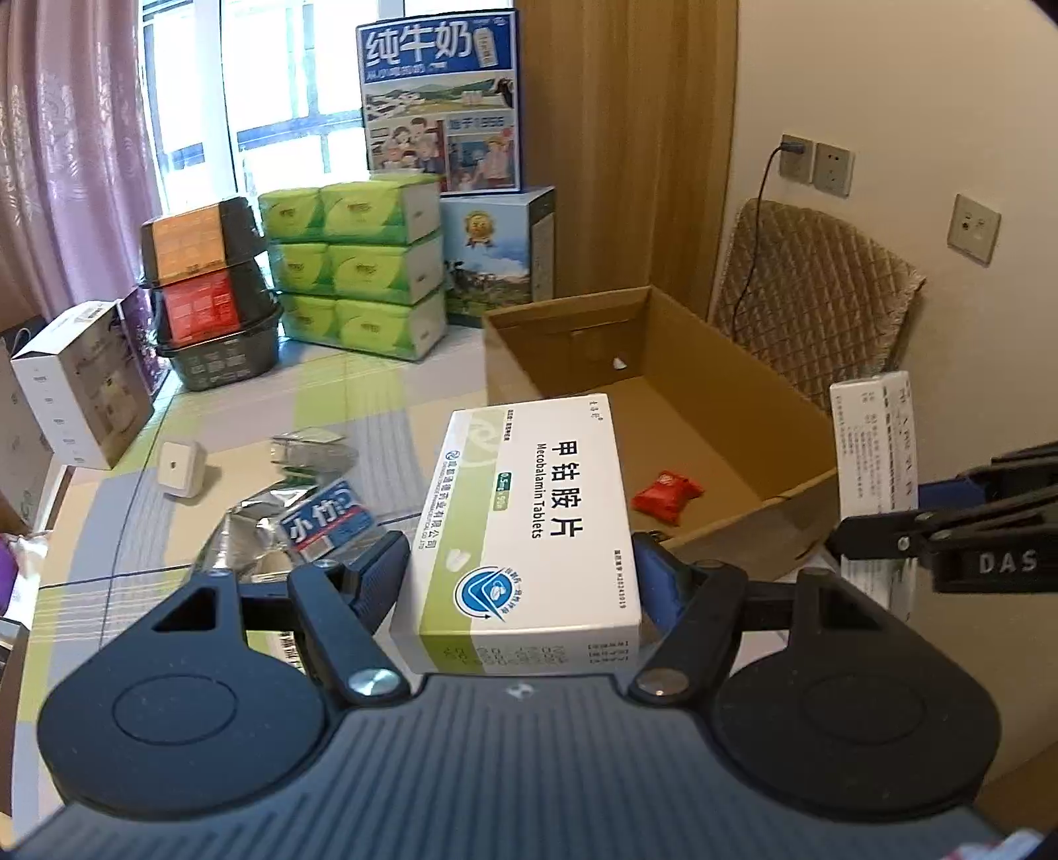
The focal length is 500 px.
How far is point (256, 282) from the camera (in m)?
0.60
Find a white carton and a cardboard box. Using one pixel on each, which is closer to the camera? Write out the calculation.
White carton: at (520, 580), depth ≈ 13.1 cm
Cardboard box: at (695, 407), depth ≈ 53.7 cm
Comparison: 13.1 < 53.7
Closer to the camera: white carton
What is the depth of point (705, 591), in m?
0.09
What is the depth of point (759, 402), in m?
0.43
